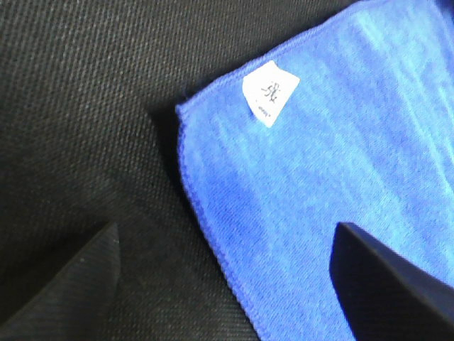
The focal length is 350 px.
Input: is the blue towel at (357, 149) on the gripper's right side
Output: yes
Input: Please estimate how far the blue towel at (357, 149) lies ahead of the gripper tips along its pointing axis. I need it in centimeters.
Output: 9.9
